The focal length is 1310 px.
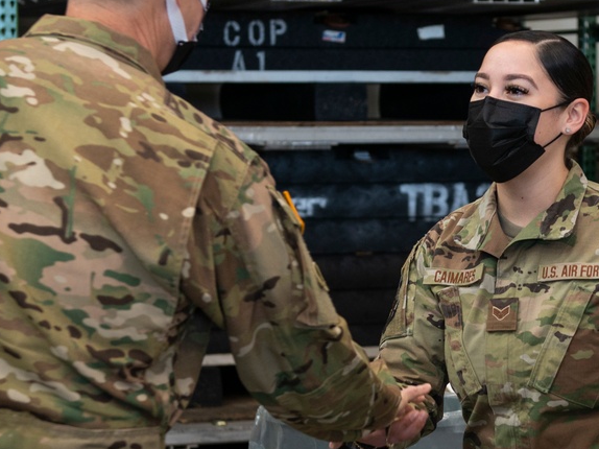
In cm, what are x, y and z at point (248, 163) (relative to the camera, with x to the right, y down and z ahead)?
(-7, -8, 176)

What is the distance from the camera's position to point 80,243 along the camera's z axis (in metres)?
1.67

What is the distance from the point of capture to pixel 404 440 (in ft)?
7.69

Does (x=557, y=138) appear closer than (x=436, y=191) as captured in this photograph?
Yes

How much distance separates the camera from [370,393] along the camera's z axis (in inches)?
76.7

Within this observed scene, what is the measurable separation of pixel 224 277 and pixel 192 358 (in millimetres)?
151

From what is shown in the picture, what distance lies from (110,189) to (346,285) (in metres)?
4.29

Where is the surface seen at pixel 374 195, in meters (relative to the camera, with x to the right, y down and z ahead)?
(0.34, -0.13, 6.02)

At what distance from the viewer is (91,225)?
5.49 feet

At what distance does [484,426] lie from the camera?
8.20 feet

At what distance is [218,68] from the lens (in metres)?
5.73

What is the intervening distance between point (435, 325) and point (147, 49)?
1.00 metres

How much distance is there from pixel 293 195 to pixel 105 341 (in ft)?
14.0

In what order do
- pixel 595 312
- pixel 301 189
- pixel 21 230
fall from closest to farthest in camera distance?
1. pixel 21 230
2. pixel 595 312
3. pixel 301 189

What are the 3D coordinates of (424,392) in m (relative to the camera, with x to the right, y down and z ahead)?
(0.23, 0.30, 2.36)

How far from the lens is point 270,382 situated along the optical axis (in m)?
1.81

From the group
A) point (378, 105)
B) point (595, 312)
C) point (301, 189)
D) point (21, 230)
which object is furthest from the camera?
point (378, 105)

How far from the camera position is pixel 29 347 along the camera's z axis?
5.46 ft

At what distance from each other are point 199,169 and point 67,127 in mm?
178

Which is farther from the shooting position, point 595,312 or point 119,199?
point 595,312

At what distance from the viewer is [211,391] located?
19.0ft

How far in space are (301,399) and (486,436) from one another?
75cm
